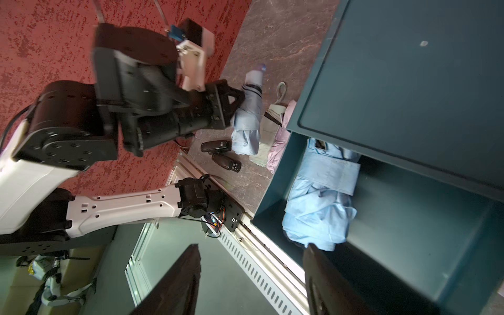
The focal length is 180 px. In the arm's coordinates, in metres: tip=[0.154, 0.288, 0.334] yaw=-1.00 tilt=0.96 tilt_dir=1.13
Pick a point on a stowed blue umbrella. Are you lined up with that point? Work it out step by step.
Stowed blue umbrella: at (319, 208)
Spot straight below the gripper: (318, 235)
Offset right in the image ≈ 0.005 m
Offset up in the image ≈ 0.026 m
Image right, in the arm's axes = (cos(yaw), sin(yaw)) = (cos(-1.00), sin(-1.00)) = (0.540, -0.841)
Image up, in the arm's axes = (-sin(yaw), cos(yaw)) = (0.841, 0.540)
Move = offset right · image right + offset up · image up = 0.005 · (0.540, -0.841) + 0.026 · (0.841, 0.540) = (0.025, 0.010) m
New position = tip + move = (0.154, 0.288) + (0.025, 0.010) = (0.179, 0.298) m
Length of the move = √(0.025² + 0.010²) = 0.027 m
Lined up (within 0.02 m)? 0.027 ≥ 0.02, so no
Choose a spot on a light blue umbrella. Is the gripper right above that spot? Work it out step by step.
Light blue umbrella: at (247, 120)
Spot straight below the gripper: (318, 235)
Offset right in the image ≈ -0.121 m
Offset up in the image ≈ 0.178 m
Image right, in the arm's axes = (cos(yaw), sin(yaw)) = (cos(-1.00), sin(-1.00)) = (0.540, -0.841)
Image up, in the arm's axes = (-sin(yaw), cos(yaw)) = (0.841, 0.540)
Move = offset right · image right + offset up · image up = -0.121 · (0.540, -0.841) + 0.178 · (0.841, 0.540) = (0.084, 0.198) m
New position = tip + move = (0.154, 0.288) + (0.084, 0.198) = (0.238, 0.486) m
Length of the move = √(0.084² + 0.198²) = 0.215 m
Lined up (within 0.02 m)? 0.215 ≥ 0.02, so no
